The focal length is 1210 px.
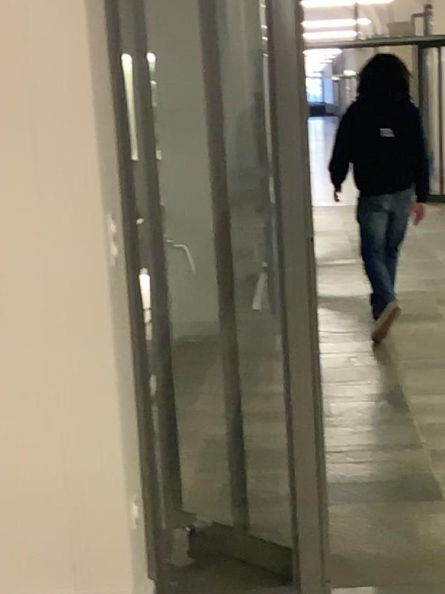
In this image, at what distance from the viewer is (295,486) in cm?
357

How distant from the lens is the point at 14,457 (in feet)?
10.7

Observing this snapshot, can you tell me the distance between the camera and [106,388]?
326cm

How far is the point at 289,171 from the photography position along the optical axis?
133 inches

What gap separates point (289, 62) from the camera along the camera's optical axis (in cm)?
335

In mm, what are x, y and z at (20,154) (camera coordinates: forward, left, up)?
(3126, 510, 359)

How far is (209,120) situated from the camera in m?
3.39

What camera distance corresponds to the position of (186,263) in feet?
11.4

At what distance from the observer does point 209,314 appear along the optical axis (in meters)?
3.52

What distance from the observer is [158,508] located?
363 centimetres
